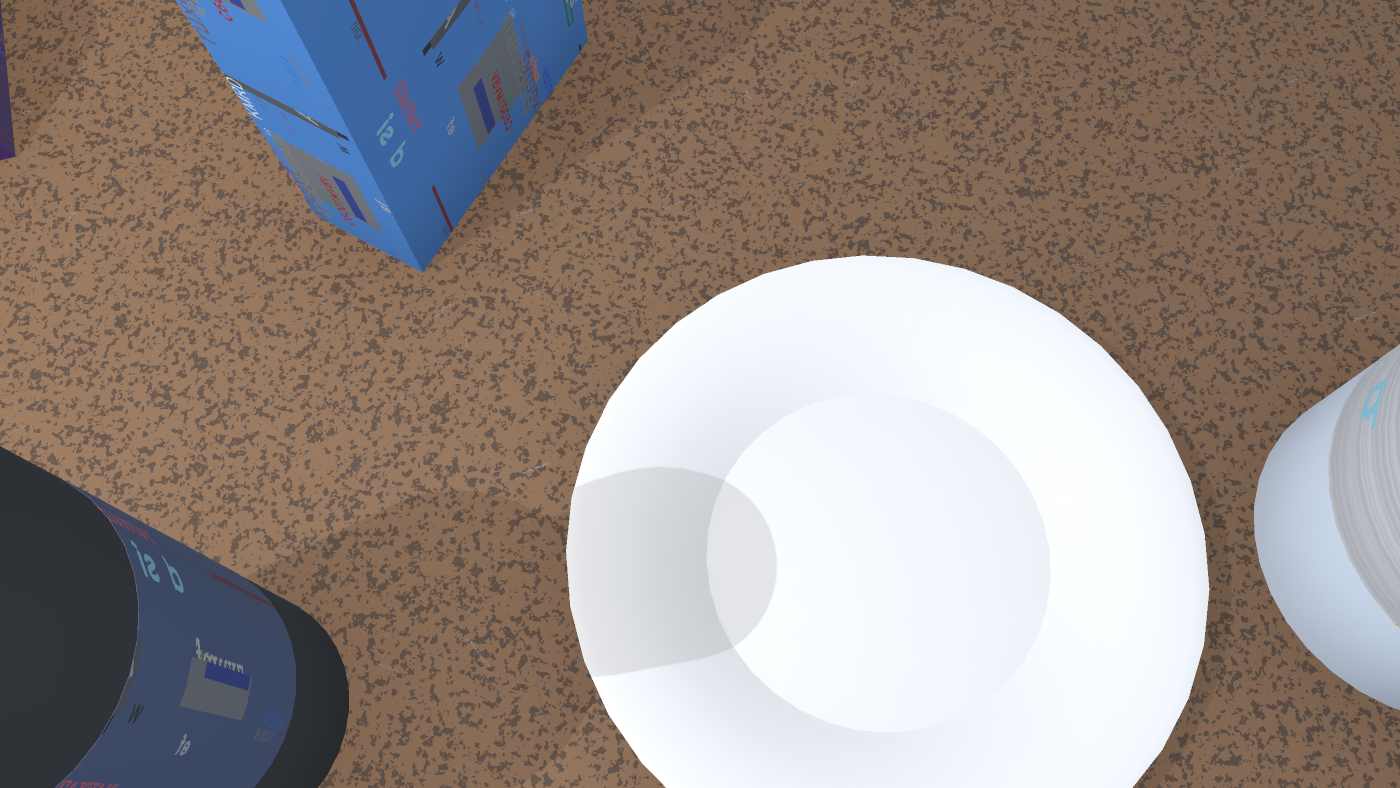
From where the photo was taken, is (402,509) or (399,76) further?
(402,509)

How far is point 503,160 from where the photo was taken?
1.139 feet

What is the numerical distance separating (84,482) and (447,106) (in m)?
0.138

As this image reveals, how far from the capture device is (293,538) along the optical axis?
309 mm

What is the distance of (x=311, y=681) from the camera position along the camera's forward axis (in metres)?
0.268

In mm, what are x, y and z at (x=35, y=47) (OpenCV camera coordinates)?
(-202, -105, 363)

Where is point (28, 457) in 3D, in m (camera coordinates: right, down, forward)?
(-0.179, 0.017, 0.318)

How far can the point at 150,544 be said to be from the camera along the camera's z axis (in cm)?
20.5

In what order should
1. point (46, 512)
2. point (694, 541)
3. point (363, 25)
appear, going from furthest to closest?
1. point (694, 541)
2. point (363, 25)
3. point (46, 512)

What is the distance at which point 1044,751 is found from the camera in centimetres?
27.8

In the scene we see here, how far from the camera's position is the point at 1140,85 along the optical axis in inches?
13.92

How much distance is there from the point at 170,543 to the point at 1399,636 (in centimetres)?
25.5

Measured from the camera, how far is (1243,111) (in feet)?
1.148

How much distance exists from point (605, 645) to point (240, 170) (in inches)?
7.05

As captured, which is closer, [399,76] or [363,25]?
[363,25]

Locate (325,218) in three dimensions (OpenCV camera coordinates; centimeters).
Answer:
(-10.6, -5.0, 33.8)

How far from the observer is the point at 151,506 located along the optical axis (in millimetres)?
313

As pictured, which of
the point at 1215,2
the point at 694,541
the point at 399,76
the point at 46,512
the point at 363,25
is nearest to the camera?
the point at 46,512

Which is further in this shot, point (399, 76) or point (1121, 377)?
point (1121, 377)

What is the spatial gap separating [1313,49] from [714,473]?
0.734ft

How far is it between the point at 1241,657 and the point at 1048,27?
190 mm

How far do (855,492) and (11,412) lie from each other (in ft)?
0.745

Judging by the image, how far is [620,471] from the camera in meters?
0.299
